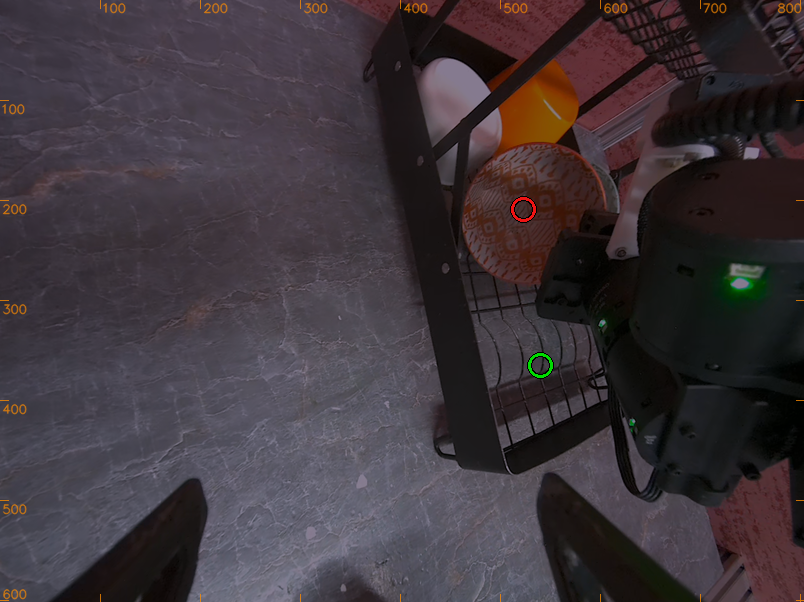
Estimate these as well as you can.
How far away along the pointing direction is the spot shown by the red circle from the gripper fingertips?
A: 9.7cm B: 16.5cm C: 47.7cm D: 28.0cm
D
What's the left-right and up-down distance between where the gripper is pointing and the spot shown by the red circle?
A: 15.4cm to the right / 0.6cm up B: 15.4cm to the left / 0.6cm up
A
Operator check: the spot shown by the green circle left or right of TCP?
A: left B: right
B
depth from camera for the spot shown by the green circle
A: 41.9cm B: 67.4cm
A
